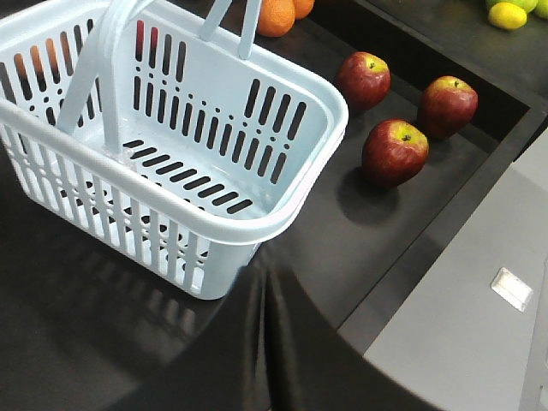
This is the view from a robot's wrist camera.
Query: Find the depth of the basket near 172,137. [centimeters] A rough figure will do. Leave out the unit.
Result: 48
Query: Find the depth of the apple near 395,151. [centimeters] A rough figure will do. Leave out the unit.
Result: 47
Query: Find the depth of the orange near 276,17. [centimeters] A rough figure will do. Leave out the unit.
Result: 66
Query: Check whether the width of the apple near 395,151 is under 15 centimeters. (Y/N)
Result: Y
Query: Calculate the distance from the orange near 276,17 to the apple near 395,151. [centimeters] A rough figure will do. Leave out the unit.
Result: 32
